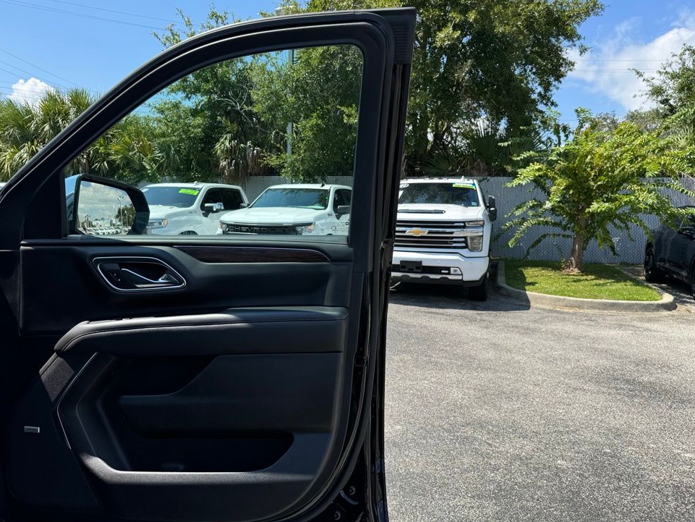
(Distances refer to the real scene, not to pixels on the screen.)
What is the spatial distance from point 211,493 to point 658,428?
3768mm

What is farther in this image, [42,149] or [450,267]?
[450,267]

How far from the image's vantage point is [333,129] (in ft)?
6.41

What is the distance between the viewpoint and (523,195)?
15128 millimetres

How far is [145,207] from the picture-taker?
1953 millimetres

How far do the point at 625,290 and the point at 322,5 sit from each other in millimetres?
10818

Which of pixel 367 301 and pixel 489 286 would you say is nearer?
pixel 367 301

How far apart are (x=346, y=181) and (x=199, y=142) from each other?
618 mm

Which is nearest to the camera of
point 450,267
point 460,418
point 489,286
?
point 460,418

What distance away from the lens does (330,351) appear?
178 centimetres

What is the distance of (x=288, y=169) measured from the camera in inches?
83.3

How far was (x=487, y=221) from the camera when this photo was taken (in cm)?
937

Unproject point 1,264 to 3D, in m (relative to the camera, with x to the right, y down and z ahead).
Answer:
(-1.13, 0.01, 1.80)

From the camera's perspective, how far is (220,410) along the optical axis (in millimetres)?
1800

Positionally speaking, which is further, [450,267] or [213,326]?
[450,267]

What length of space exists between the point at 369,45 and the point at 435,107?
14036 millimetres

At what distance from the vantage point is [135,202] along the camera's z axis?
195 cm

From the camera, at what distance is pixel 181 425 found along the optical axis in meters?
1.83

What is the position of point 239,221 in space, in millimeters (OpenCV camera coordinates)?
(-389, -140, 1990)

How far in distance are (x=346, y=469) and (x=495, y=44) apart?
1483 cm

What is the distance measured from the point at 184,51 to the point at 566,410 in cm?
408

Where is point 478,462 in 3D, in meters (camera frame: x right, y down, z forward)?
(0.84, 1.30, 3.59)

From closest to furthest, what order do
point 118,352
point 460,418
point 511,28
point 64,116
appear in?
point 118,352 < point 460,418 < point 64,116 < point 511,28
